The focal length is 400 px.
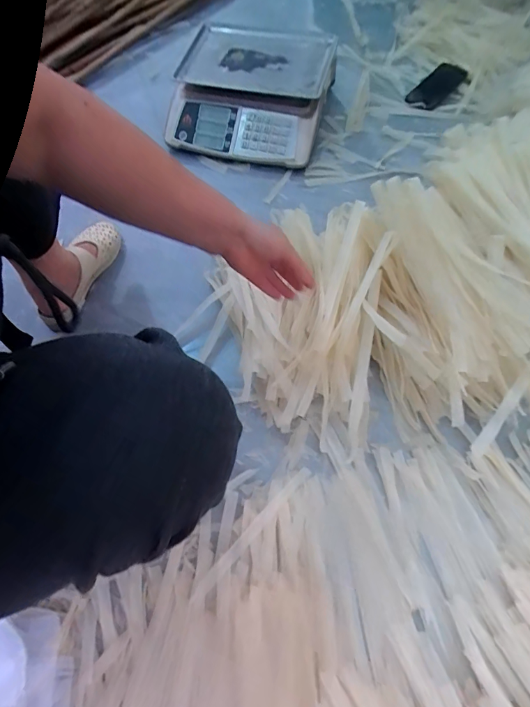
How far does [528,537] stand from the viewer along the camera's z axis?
0.556m

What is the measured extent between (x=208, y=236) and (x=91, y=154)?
0.142 meters

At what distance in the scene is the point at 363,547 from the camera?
1.894 ft

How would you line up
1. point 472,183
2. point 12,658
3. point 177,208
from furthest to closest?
point 472,183 > point 12,658 > point 177,208

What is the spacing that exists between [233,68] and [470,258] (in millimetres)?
734

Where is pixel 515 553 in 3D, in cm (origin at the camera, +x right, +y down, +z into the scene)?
(34.6, 27.6, 54.9)

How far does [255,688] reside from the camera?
47.0 centimetres

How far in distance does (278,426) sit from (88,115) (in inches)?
17.99

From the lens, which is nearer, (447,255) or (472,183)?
(447,255)

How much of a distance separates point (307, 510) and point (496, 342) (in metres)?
0.383

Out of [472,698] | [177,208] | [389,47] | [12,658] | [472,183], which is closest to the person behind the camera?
[177,208]

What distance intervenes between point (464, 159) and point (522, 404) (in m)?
0.441

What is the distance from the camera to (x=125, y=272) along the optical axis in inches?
33.04

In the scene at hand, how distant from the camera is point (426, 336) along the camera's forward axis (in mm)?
593

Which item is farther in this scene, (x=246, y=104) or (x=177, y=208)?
(x=246, y=104)

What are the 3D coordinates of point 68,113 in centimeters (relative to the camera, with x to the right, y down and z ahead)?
(-17.0, -20.8, 34.4)

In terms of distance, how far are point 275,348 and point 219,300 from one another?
0.579 ft

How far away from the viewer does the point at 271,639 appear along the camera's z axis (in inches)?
19.74

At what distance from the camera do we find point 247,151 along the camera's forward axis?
912 millimetres

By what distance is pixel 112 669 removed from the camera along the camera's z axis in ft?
1.702

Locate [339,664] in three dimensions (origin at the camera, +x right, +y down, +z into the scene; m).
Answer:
(0.091, 0.381, 0.486)

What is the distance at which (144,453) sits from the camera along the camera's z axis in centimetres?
24.0

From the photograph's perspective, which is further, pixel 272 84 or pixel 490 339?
pixel 272 84
